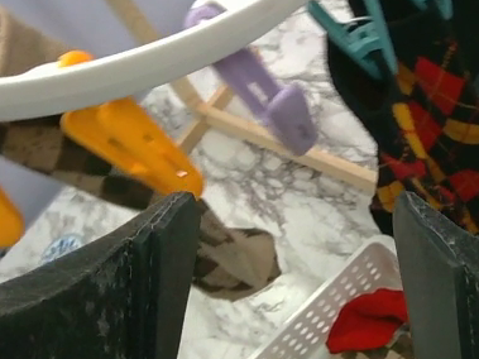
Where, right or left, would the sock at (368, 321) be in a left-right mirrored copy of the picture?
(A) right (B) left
B
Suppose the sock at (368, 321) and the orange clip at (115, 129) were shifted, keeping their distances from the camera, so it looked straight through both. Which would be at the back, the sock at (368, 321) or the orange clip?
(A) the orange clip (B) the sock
B
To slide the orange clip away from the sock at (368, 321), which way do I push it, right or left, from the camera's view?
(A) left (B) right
A
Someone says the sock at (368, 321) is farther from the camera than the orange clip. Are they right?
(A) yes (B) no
A
